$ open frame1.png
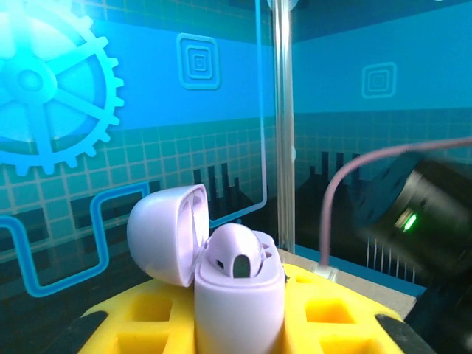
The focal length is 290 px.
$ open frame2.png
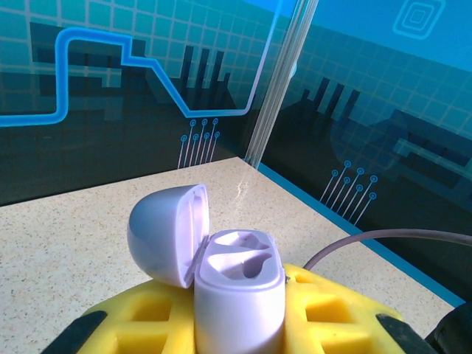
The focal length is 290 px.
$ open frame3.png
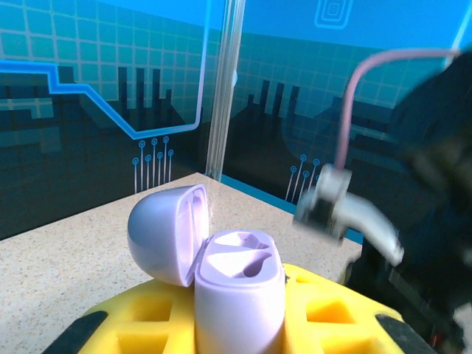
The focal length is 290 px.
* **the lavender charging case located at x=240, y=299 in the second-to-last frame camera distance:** 5.4 centimetres.
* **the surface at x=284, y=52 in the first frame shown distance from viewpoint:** 79.1 centimetres.
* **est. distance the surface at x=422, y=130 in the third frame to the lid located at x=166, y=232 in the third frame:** 14.7 centimetres.
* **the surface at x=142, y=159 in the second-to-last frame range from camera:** 64.2 centimetres.
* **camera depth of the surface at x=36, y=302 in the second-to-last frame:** 36.1 centimetres.
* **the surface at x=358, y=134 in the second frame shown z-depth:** 70.4 centimetres.
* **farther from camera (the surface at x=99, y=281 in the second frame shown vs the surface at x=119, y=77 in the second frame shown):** The surface at x=119, y=77 in the second frame shown.
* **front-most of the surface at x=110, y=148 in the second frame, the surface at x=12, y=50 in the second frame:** The surface at x=12, y=50 in the second frame.
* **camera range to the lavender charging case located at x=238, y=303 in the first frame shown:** 5.3 centimetres.
